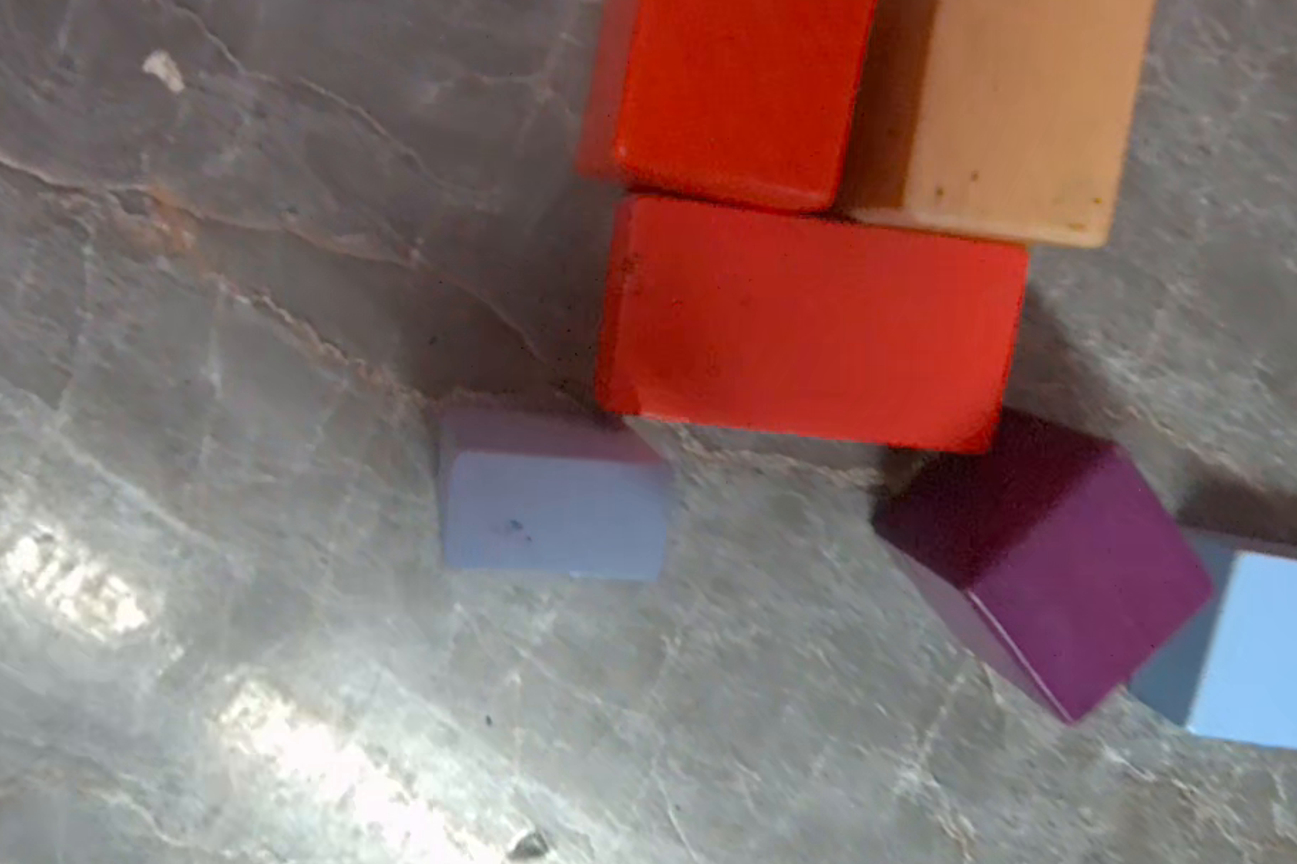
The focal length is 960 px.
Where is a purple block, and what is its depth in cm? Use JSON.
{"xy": [1044, 560], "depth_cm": 13.3}
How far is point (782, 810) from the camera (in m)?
0.17
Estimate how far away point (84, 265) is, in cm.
13.7
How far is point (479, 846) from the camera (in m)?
0.16
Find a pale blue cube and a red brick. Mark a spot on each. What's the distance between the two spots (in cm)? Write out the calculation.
Pale blue cube: at (560, 514), depth ≈ 12.1 cm
Red brick: at (807, 325), depth ≈ 13.6 cm
Gap across the image ≈ 4.2 cm
Depth gap = 13.6 − 12.1 = 1.5 cm
Distance = √(gap across the image² + depth gap²) = √(4.2² + 1.5²) = 4.5 cm
